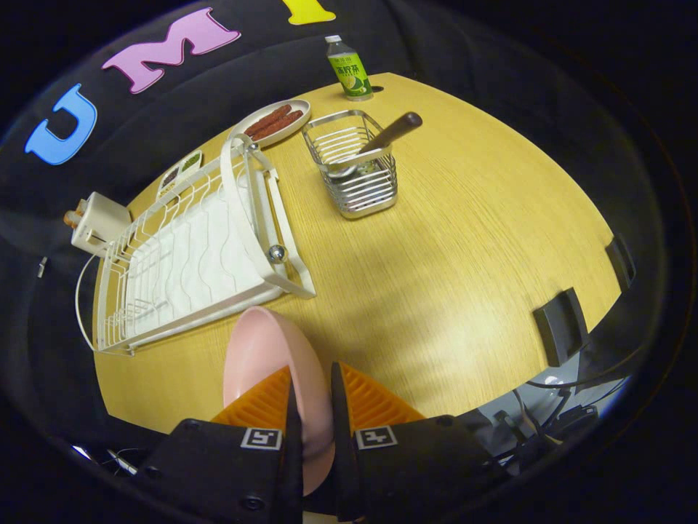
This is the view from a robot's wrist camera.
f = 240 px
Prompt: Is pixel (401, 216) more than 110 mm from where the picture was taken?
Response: yes

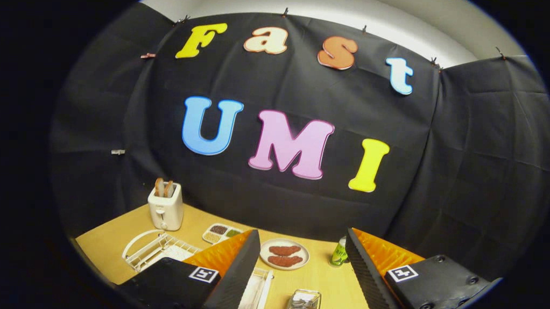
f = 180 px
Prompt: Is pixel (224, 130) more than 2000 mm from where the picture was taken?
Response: no

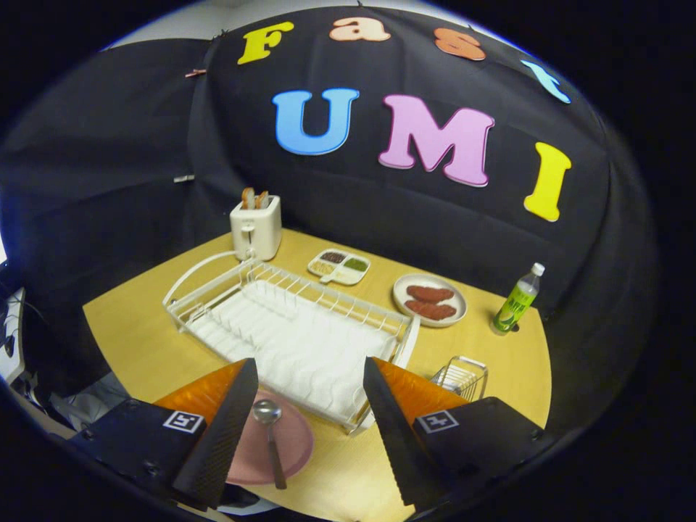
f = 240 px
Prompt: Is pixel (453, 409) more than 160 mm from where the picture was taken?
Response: no

